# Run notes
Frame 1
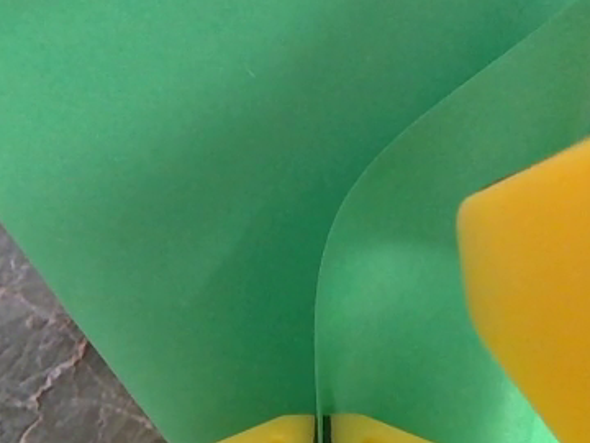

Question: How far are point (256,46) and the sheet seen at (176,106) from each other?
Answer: 14 mm

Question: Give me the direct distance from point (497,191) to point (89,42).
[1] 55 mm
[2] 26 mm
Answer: 1

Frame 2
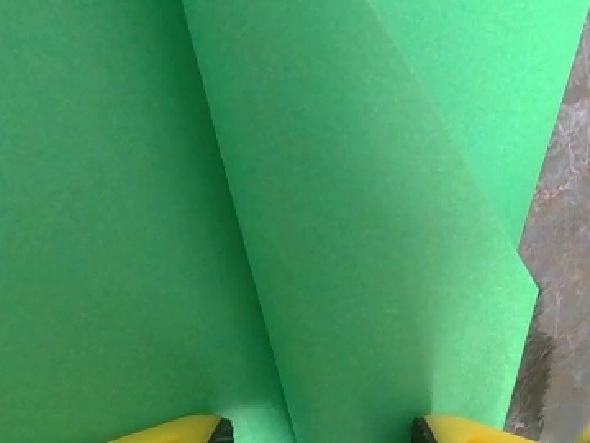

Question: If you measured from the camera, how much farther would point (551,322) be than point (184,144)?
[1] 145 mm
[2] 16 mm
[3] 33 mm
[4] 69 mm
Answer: 4

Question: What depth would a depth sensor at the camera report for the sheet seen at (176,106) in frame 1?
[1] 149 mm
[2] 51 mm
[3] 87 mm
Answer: 3

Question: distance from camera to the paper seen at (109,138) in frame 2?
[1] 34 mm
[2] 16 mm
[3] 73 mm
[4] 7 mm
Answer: 3

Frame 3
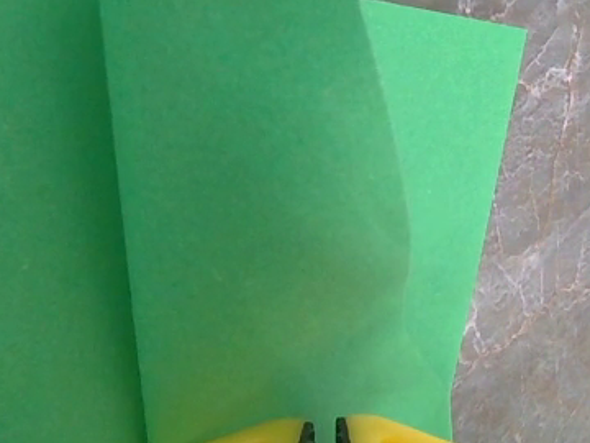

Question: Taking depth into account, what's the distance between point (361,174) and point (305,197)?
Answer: 10 mm

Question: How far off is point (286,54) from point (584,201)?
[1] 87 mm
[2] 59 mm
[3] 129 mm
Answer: 1

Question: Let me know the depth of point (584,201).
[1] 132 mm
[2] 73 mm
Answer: 1

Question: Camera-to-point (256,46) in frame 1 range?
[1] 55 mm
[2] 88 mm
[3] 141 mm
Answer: 2

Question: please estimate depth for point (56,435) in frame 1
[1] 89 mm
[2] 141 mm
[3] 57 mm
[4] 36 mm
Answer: 1

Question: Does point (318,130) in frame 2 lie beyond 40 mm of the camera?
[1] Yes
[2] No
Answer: 1

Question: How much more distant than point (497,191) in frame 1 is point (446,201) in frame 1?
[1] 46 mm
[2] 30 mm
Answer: 2

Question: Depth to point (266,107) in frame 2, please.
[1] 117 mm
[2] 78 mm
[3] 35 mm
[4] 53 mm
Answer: 2

